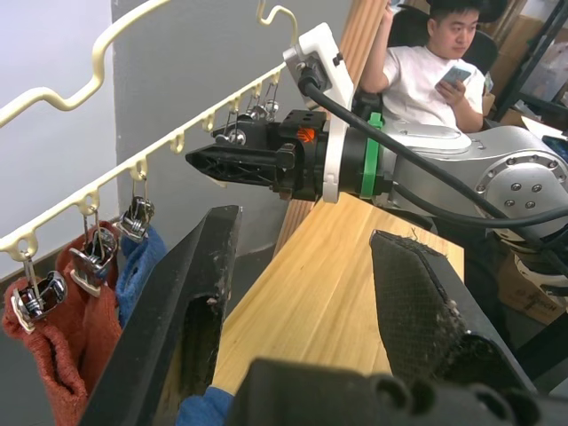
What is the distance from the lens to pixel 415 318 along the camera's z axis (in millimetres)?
75

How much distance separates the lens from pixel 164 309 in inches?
2.40

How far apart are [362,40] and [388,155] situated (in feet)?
1.144

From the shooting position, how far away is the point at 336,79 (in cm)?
21.7

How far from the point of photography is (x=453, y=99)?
41.84 inches

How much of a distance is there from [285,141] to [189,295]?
7.85 inches

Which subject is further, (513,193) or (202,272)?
(513,193)

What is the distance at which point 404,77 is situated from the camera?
42.12 inches

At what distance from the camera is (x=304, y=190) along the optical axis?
9.89 inches

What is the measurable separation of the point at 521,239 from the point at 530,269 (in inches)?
1.60

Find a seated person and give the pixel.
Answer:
(436,61)

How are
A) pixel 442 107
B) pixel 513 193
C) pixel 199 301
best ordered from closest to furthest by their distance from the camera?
pixel 199 301 < pixel 513 193 < pixel 442 107

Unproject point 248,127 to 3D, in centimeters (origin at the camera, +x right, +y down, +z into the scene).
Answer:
(-2.6, -6.3, 25.6)

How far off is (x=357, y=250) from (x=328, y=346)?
0.183 m

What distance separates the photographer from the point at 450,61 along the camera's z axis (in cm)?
104.9

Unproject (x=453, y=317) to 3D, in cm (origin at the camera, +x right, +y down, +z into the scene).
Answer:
(3.1, 1.9, 6.4)

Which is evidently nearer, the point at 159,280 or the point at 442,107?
the point at 159,280

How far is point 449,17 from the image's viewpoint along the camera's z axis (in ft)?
3.191
